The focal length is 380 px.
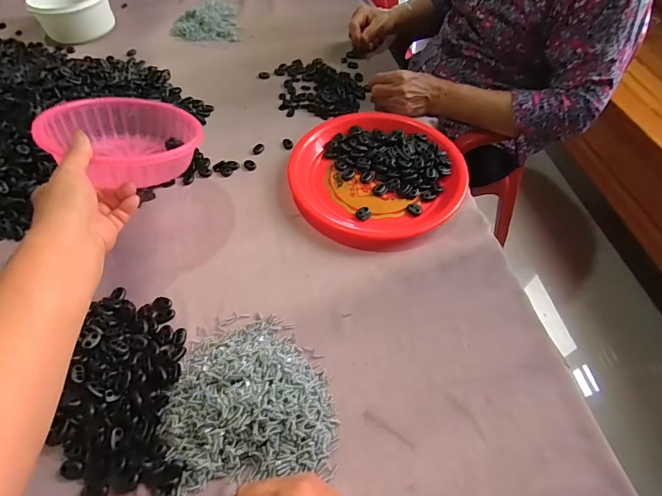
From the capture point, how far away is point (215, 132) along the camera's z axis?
65.0 centimetres

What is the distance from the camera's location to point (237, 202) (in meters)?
0.564

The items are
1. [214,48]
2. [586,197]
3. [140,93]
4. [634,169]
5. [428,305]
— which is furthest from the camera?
[586,197]

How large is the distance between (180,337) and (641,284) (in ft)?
4.146

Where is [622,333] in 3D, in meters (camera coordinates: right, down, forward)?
(0.868, 0.255, 1.136)

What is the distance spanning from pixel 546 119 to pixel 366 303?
452 millimetres

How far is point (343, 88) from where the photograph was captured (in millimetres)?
691

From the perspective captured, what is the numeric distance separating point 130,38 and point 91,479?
88.2 cm

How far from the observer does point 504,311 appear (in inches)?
18.15

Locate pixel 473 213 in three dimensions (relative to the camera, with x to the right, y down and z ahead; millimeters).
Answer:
(205, -50, 549)

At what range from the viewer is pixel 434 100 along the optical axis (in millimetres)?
662

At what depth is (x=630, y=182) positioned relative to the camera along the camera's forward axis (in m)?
1.090

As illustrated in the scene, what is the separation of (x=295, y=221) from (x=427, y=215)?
0.185 meters

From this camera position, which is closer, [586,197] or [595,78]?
[595,78]

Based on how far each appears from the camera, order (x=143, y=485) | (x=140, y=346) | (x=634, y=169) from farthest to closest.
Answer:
1. (x=634, y=169)
2. (x=140, y=346)
3. (x=143, y=485)

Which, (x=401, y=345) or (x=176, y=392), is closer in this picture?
(x=176, y=392)

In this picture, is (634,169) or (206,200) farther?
(634,169)

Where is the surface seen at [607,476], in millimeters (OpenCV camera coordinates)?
(261, 216, 360)

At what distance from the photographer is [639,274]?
1108 mm

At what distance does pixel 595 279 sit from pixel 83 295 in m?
1.347

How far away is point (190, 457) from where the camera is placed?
0.356 metres

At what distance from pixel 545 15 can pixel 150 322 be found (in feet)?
2.455

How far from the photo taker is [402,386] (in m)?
0.410
